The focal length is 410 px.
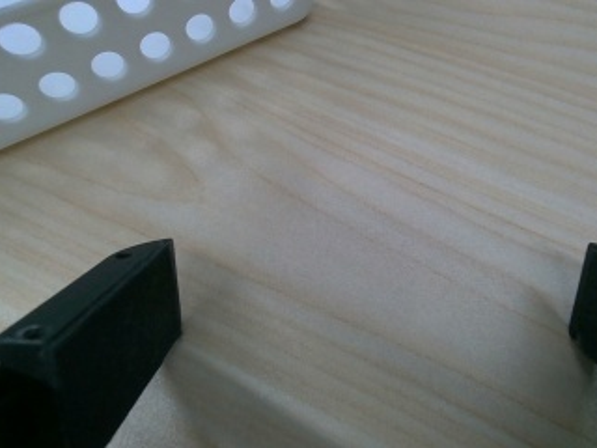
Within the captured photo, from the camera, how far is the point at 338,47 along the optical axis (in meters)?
0.139

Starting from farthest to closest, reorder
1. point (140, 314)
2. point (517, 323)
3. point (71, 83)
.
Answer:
point (71, 83)
point (517, 323)
point (140, 314)

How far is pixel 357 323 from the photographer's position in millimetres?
96

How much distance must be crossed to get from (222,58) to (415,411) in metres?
0.122

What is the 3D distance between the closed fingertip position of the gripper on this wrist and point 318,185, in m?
0.022

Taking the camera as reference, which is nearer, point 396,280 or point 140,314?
point 140,314

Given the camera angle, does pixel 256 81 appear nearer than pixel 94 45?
No

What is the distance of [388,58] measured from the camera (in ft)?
0.444

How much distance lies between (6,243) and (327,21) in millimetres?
122

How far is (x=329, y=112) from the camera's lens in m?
0.126

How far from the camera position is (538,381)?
86mm

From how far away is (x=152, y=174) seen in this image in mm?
120

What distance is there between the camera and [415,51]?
0.446 feet

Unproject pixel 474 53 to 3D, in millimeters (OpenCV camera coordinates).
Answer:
(60, -59, 134)

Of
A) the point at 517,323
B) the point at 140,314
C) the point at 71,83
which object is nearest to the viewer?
the point at 140,314

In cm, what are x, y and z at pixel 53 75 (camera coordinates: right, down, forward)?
(-6.5, -3.9, 11.3)

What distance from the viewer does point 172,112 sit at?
131mm

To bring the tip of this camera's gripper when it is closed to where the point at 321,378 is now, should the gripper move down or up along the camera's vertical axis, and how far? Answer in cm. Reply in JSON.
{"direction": "down", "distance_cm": 2.8}

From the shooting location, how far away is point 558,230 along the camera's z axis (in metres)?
0.102

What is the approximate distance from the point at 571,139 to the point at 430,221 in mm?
54

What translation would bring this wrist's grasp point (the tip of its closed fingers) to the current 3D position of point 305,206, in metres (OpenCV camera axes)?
(-0.017, -0.011, 0.001)

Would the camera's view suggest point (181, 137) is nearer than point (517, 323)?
No

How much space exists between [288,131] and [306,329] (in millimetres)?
60

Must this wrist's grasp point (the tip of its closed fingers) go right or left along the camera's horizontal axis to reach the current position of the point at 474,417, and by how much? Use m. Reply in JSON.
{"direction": "right", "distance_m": 0.020}

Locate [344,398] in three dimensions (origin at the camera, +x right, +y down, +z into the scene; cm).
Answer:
(1.0, 3.9, 8.9)

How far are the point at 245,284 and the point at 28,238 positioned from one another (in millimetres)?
60

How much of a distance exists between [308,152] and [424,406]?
74mm
